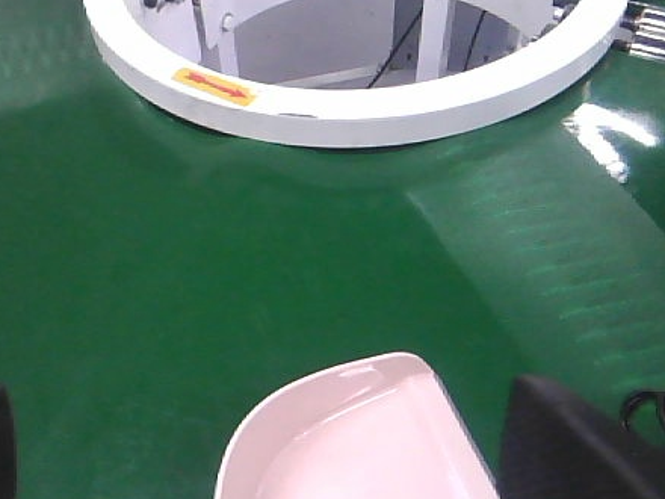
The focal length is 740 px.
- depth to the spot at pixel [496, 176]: 24.3 inches
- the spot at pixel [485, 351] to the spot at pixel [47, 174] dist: 15.2 inches
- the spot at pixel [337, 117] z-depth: 24.1 inches
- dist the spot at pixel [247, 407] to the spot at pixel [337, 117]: 10.0 inches
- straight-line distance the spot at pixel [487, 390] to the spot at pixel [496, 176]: 7.9 inches
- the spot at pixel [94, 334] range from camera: 20.3 inches
